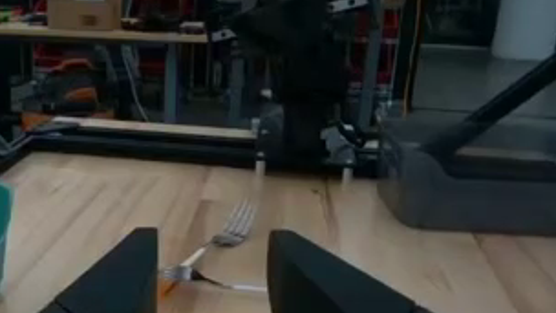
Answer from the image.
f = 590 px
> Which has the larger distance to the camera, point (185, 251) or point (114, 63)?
point (114, 63)
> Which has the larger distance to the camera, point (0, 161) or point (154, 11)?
point (154, 11)
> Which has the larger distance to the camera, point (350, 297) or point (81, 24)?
point (81, 24)
